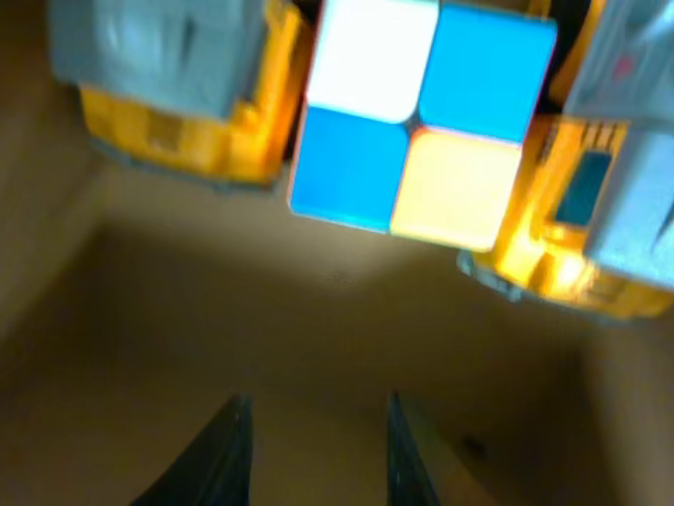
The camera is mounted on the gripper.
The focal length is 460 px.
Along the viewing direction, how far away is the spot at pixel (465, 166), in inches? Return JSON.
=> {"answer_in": 4.2}
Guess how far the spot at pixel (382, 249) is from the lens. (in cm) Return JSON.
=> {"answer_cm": 16.7}
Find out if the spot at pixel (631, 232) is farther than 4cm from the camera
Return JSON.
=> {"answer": true}
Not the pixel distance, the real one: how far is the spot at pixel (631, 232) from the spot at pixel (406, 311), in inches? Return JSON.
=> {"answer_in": 3.5}
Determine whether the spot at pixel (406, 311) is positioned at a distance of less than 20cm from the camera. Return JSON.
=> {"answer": true}
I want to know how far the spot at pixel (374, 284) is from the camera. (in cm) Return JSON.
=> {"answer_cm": 17.0}
